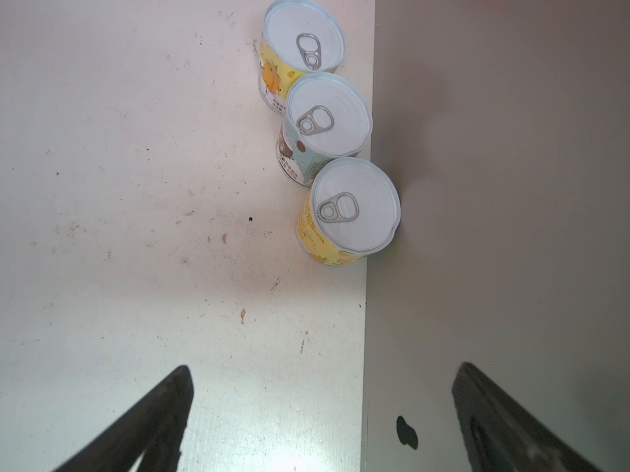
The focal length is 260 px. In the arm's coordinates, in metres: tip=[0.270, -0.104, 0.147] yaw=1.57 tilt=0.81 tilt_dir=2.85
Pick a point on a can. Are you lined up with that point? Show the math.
Can: at (348, 217)
Going straight down, the gripper lands at: (269, 348)
Gap right in the picture ≈ 0.047 m
Gap up in the picture ≈ 0.091 m
Picture right, in the arm's axes = (cos(yaw), sin(yaw)) = (cos(1.57), sin(1.57)) = (0.001, 1.000)
Picture up, in the arm's axes = (-sin(yaw), cos(yaw)) = (-1.000, 0.001)
Move = gap right × picture right + gap up × picture up = 0.047 × (0.001, 1.000) + 0.091 × (-1.000, 0.001) = (-0.091, 0.047) m
New position = tip + move = (0.270, -0.104) + (-0.091, 0.047) = (0.179, -0.057) m
Distance to move = √((-0.091)² + 0.047²) = 0.102 m
Lined up (within 0.02 m)? 0.102 ≥ 0.02, so no
